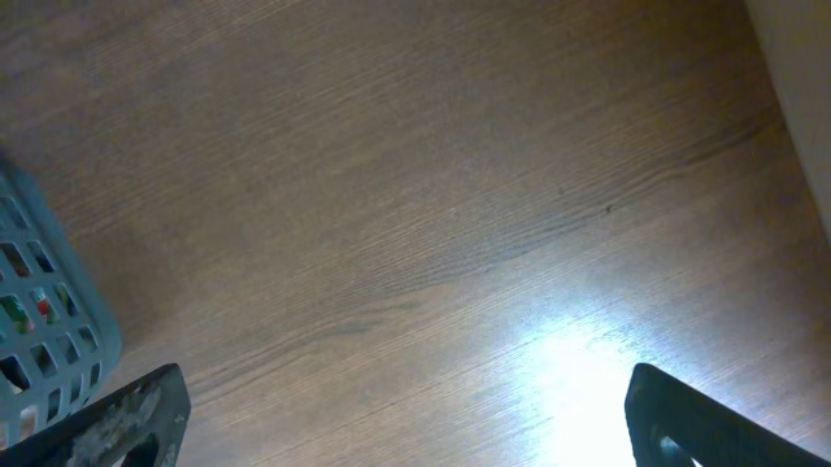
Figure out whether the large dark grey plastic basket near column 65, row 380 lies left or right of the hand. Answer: left
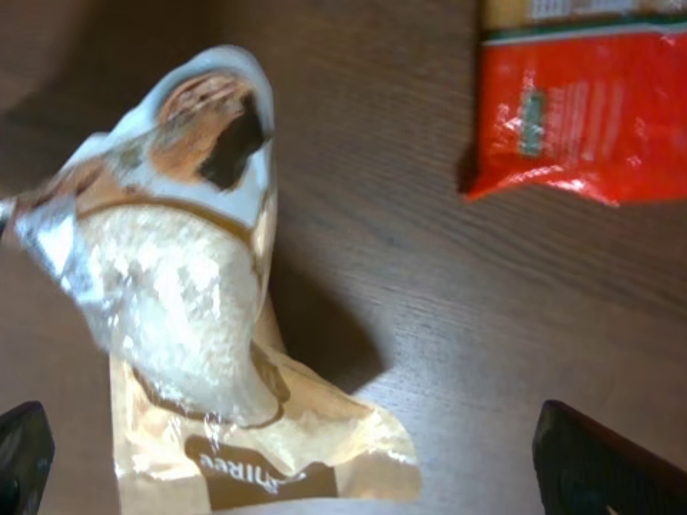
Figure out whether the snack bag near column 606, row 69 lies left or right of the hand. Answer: right
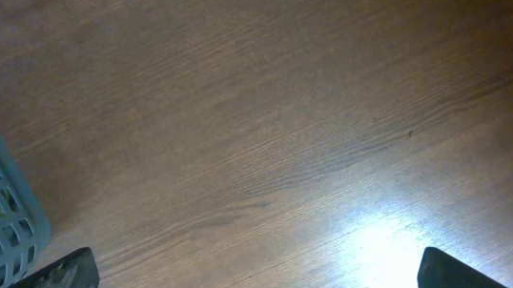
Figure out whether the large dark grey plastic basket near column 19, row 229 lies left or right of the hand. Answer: left
